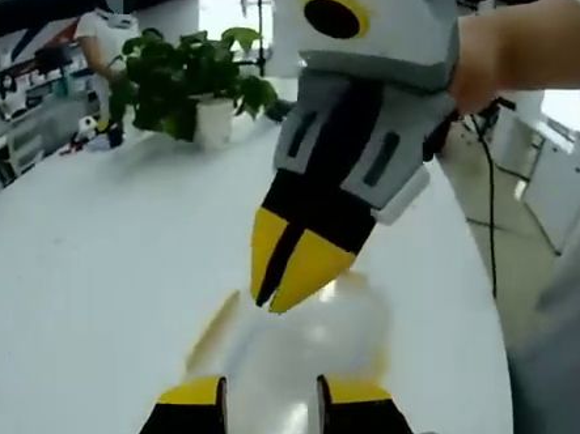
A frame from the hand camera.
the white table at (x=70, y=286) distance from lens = 26.0 cm
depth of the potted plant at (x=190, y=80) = 46.5 cm
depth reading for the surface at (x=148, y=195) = 43.5 cm
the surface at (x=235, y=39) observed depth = 53.2 cm
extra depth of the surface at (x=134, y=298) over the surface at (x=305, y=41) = 14.3 cm
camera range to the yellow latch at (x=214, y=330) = 23.5 cm
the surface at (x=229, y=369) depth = 20.5 cm
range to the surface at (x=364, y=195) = 11.7 cm
